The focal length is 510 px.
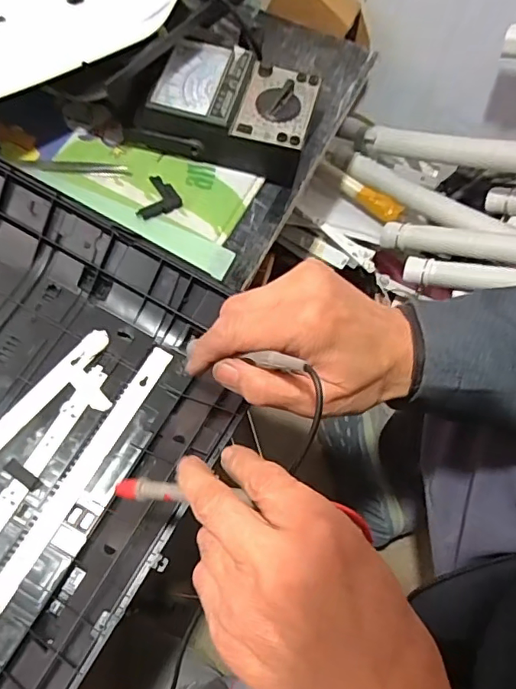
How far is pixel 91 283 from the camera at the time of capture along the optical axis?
1.518 feet

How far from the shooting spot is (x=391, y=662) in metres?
0.17

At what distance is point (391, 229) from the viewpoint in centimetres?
79.4

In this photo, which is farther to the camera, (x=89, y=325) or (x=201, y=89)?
(x=201, y=89)

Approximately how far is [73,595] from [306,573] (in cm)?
24.2

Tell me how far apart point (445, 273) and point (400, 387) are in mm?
435

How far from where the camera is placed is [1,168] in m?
0.47

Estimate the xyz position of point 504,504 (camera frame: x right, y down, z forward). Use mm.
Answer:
(210, 148, 449)

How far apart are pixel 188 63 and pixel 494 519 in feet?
1.78

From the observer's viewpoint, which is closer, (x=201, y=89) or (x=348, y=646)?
(x=348, y=646)

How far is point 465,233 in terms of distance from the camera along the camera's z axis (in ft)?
2.42

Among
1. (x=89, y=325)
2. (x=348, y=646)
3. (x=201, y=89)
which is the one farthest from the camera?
(x=201, y=89)

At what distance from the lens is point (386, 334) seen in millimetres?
319

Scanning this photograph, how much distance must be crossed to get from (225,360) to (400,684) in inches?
7.36

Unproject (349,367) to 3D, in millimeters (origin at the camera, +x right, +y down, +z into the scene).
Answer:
(48, 20, 297)

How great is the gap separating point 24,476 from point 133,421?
99 millimetres

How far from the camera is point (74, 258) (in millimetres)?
462

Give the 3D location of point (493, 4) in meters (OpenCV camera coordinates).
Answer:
(0.253, -0.358, 0.722)

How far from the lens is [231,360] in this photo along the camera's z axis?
30.1cm

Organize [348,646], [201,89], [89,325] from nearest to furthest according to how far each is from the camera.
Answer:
[348,646]
[89,325]
[201,89]

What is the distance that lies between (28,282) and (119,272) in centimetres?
8.3

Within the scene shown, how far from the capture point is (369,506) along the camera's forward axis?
63.4 cm
